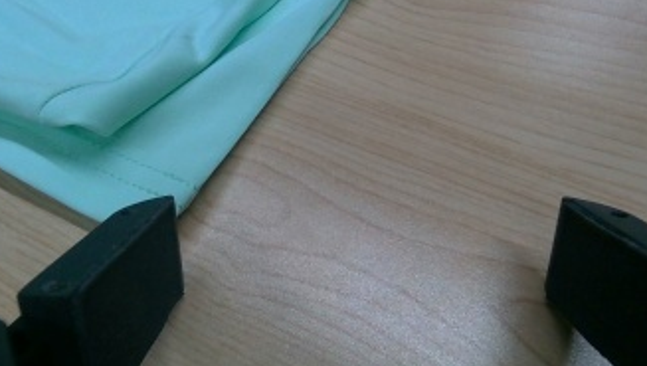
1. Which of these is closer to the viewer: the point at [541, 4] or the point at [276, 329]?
The point at [276, 329]
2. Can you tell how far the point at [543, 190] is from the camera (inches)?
4.5 in
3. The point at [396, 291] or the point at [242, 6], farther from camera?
The point at [242, 6]
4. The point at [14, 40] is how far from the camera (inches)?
5.6 in
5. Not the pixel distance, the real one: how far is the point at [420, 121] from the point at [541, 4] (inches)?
2.9 in
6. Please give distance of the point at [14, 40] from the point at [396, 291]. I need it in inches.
5.7 in
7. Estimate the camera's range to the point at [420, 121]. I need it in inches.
5.0 in
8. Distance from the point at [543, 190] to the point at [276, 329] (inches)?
3.1 in
